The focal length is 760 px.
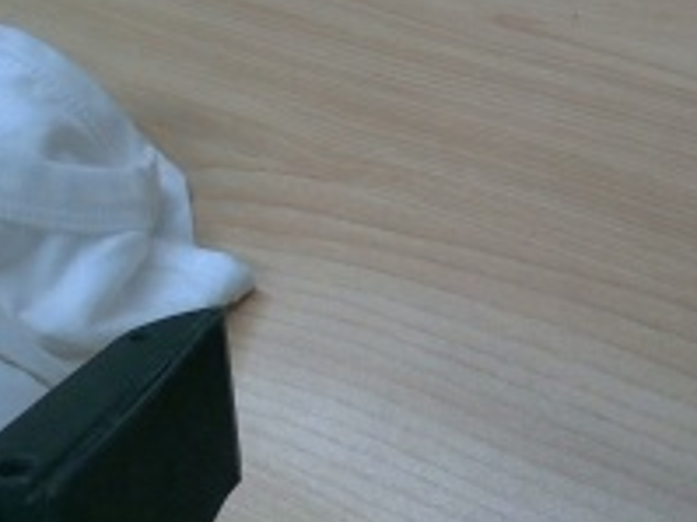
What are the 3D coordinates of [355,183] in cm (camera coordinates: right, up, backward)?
(0.3, 2.4, -24.7)

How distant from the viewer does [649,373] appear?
0.581 ft

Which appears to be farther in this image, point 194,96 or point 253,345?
point 194,96

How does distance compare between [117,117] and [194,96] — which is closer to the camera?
[117,117]

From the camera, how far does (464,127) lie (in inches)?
9.80

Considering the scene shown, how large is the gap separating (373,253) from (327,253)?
0.014 m

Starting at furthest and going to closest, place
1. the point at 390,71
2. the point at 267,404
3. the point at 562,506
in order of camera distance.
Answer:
the point at 390,71 → the point at 267,404 → the point at 562,506

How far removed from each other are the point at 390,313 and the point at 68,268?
81 mm

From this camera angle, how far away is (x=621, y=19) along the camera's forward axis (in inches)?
10.31

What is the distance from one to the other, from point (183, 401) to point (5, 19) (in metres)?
0.335

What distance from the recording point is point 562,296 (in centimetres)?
19.8

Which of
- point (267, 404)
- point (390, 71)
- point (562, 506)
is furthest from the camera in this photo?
point (390, 71)

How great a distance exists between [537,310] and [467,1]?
0.147 m

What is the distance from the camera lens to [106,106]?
23.6 centimetres

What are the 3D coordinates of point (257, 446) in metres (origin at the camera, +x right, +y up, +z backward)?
(-0.022, -0.047, -0.198)

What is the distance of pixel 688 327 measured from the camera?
7.13 inches

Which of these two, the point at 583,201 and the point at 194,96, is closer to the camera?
the point at 583,201

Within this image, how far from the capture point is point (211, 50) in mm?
315

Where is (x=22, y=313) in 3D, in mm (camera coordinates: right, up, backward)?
(-74, -12, -192)

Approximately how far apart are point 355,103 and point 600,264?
0.111m

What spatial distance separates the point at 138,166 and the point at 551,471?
143 mm

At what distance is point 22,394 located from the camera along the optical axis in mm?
187

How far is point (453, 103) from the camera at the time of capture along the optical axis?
0.258m
